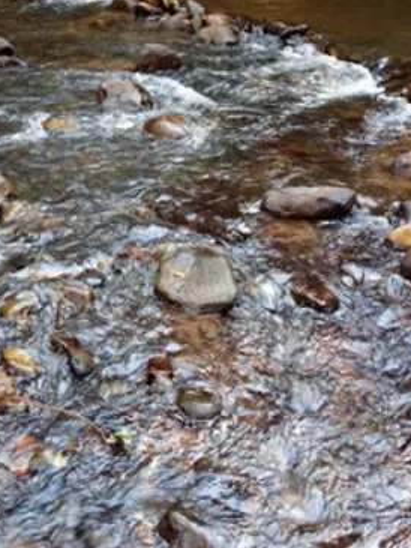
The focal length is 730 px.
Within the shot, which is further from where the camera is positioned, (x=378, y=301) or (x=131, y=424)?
(x=378, y=301)

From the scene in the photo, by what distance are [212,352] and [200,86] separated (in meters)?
3.54

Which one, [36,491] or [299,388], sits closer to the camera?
[36,491]

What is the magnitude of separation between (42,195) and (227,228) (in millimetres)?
1029

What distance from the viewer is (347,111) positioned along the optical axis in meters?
5.61

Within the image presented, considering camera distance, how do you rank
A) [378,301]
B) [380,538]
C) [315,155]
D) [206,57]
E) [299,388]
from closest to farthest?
[380,538] < [299,388] < [378,301] < [315,155] < [206,57]

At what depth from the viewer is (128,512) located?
223 centimetres

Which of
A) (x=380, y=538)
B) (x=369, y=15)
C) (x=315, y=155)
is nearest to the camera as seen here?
(x=380, y=538)

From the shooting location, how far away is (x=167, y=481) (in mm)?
2348

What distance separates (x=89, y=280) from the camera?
3.28 metres

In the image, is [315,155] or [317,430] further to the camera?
[315,155]

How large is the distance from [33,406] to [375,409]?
123 centimetres

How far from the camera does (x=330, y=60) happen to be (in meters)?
6.74

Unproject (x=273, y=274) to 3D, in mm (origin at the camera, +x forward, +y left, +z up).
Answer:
(3462, -317, 2)

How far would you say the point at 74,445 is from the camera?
244 centimetres

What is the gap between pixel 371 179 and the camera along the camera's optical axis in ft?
14.8

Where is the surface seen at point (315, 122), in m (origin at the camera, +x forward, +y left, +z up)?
(5.34, -0.80, 1.10)

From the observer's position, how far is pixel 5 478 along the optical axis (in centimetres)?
228

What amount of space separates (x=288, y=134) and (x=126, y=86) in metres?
1.28

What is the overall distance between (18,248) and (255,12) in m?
5.79

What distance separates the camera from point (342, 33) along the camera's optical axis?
24.9 ft

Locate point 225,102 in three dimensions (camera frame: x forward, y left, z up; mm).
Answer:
(5618, -154, 1321)

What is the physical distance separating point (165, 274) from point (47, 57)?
3.68 meters
